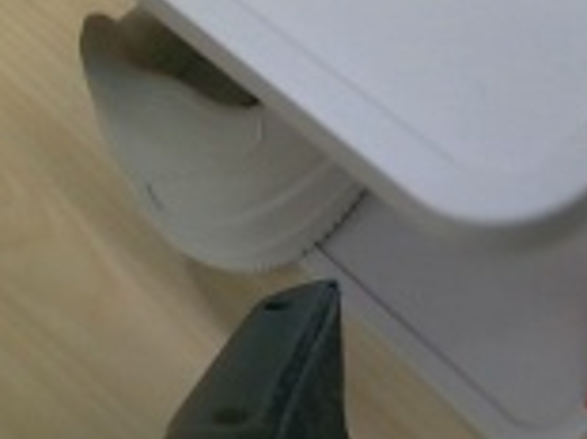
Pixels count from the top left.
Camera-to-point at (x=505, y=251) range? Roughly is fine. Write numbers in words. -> Five inches
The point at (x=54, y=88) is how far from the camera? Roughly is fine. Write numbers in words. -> Seventeen inches
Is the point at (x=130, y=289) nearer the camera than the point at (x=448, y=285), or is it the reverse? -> The point at (x=448, y=285)
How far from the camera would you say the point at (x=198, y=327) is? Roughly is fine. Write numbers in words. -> Thirteen inches
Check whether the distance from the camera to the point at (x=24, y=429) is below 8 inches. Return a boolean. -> False
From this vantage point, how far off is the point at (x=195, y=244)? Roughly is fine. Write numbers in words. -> Thirteen inches
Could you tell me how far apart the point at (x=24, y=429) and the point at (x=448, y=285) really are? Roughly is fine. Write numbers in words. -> Seven inches
